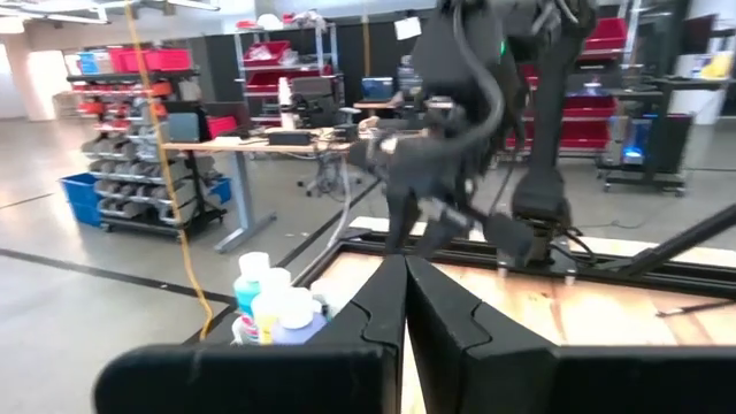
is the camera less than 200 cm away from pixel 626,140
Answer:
Nope.
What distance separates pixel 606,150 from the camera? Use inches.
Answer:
About 150.3 in.
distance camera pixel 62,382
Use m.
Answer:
About 1.582 m.
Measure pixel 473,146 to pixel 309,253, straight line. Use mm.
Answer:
About 2403 mm.
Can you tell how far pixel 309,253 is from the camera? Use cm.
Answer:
About 261.7 cm.
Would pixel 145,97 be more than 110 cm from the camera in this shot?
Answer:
Yep.
